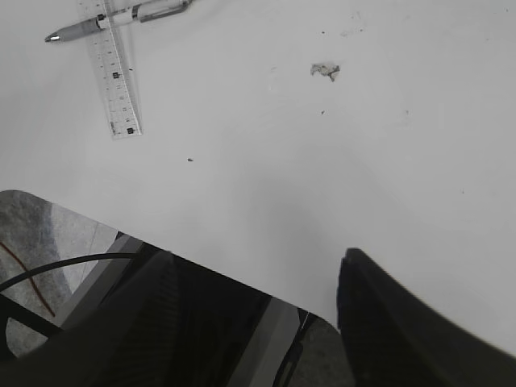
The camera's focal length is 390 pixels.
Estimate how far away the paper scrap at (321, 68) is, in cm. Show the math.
Real span ≈ 2.2 cm
Edge pixels: (312, 65), (337, 74)
Span in the image = √((337 − 312)² + (74 − 65)²) = 27 px
Distance from the camera = focal length × real span ÷ span in the image = 390 × 2.2 ÷ 27 = 31.8 cm
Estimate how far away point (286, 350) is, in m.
0.844
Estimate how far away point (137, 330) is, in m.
0.084
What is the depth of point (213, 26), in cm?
34.4
